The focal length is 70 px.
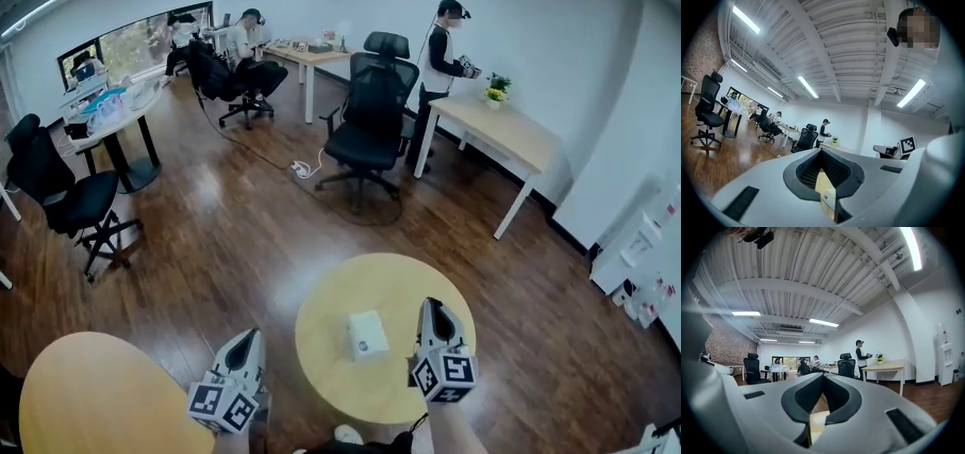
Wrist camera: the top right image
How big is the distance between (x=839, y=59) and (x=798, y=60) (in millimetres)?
1302

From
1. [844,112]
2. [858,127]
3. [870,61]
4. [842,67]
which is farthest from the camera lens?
[844,112]

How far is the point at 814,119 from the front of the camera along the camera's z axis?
3.304m

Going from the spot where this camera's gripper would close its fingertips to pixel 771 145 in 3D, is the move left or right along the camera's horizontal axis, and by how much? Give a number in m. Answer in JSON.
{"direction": "left", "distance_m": 1.646}

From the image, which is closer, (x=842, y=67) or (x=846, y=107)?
(x=842, y=67)

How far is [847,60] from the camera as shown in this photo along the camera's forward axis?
4.560ft

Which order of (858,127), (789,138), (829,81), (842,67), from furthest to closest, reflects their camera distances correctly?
(789,138) > (858,127) > (829,81) > (842,67)

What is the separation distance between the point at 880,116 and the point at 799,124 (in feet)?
12.310

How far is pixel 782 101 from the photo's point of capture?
486.4 centimetres

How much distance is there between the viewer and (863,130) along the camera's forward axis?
2.261 m

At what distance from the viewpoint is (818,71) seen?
2.032m

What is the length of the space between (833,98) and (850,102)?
32.60 inches

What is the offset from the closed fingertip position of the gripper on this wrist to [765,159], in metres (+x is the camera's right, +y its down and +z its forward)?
(-1.212, 0.948, 0.906)

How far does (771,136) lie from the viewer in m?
2.025

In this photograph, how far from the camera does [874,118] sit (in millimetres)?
2094

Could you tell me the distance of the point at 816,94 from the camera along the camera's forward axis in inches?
99.03

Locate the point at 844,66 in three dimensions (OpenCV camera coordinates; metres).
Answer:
(0.634, -1.284, 1.597)

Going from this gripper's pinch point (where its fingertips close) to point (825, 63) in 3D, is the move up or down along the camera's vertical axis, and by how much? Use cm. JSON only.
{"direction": "up", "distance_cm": 128.1}

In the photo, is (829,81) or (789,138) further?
(789,138)

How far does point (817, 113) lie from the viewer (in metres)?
3.347

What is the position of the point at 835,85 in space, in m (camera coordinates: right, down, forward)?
(0.445, -0.909, 2.095)

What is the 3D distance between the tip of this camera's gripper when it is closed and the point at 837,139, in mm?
2720

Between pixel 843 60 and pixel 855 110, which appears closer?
pixel 843 60

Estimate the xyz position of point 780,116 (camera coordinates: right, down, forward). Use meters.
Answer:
(-1.729, 0.145, 2.551)

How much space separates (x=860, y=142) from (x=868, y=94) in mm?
1829

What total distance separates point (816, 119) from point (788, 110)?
247.0 cm

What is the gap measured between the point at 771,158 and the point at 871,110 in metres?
3.443
